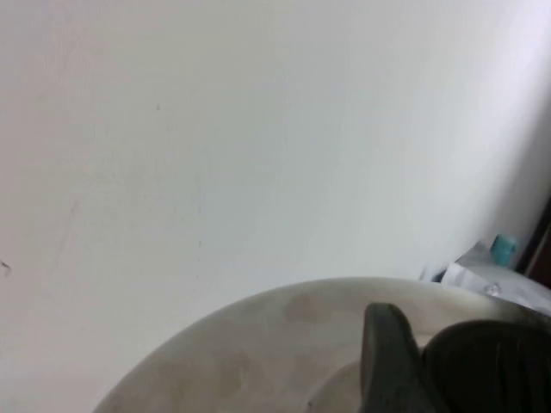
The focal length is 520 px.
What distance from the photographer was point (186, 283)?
0.537 metres

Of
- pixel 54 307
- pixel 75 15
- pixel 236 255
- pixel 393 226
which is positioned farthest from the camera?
pixel 393 226

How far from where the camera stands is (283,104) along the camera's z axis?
1.729 ft

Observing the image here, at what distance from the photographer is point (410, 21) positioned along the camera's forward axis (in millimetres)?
649

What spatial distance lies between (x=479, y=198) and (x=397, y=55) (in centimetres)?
64.7

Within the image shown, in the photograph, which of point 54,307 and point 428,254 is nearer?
point 54,307

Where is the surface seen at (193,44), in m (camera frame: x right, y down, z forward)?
(-0.063, -0.135, 0.415)

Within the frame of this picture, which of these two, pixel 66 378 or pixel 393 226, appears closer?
pixel 66 378

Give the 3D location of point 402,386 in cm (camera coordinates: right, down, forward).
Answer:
(2.0, 2.6, 7.9)

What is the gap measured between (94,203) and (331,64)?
292 mm

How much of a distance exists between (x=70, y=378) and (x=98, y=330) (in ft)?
0.163

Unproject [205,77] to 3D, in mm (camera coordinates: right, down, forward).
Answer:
(-56, -114, 435)

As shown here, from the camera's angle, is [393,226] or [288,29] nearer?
[288,29]

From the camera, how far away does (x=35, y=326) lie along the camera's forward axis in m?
0.423

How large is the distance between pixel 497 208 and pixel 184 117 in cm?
114.4

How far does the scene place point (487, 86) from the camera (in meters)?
0.953

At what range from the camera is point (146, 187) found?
1.472 feet

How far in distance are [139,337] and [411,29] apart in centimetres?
49.0

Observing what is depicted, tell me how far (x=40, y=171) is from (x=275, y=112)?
23.6 cm

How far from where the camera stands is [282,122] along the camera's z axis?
538mm

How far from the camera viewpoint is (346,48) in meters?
0.568

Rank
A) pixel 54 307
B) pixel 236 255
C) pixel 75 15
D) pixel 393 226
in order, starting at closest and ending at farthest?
pixel 75 15
pixel 54 307
pixel 236 255
pixel 393 226

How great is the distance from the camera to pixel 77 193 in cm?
40.2
